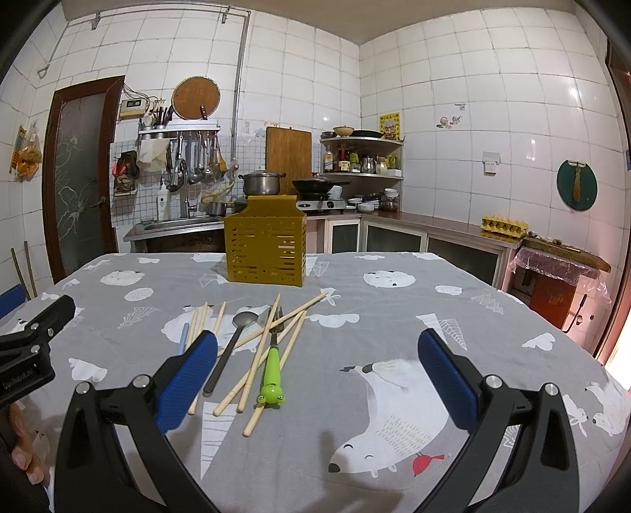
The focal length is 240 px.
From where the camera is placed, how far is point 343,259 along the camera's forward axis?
0.600 m

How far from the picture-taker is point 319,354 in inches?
10.39

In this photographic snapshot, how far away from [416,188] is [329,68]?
148.1cm

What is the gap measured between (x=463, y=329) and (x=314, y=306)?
234 mm

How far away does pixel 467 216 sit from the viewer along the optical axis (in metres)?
1.581

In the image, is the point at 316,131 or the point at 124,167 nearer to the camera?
the point at 124,167

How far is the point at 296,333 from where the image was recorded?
1.000ft

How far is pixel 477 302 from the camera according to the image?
1.214 feet

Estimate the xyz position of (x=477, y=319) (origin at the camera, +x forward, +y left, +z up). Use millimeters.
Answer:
(316, -255, -96)

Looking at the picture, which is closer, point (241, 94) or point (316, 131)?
point (241, 94)

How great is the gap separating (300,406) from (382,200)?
6.831 feet

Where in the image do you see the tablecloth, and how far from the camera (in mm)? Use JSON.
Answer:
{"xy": [394, 324], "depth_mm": 326}

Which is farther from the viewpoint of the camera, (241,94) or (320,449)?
(241,94)

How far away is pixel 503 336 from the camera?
263mm

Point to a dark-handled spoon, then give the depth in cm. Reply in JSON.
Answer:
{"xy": [231, 347], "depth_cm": 26.5}

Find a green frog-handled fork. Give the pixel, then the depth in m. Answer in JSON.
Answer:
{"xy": [272, 367], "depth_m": 0.223}

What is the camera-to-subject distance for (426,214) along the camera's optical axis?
188.8 cm

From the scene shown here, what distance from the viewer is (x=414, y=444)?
0.142 m

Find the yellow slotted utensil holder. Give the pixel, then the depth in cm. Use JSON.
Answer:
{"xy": [264, 249], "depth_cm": 44.4}

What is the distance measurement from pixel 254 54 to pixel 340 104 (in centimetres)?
99.9

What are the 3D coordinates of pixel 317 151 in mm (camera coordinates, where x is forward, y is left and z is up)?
(2052, -12, 976)
